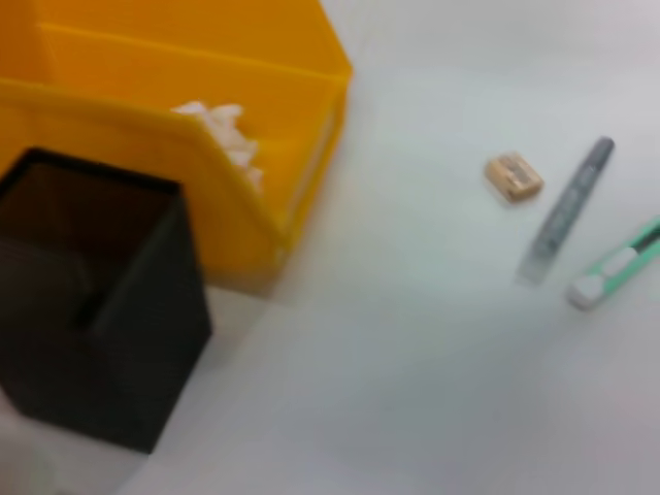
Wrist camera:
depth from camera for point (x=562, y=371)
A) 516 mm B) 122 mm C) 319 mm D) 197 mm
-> C)
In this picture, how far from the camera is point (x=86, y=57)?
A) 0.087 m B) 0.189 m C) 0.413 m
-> C)
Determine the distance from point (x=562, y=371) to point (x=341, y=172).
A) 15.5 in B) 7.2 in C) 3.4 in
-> B)
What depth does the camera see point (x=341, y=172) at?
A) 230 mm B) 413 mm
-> B)
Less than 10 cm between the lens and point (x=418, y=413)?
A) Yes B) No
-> B)
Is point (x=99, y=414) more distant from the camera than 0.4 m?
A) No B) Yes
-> A)
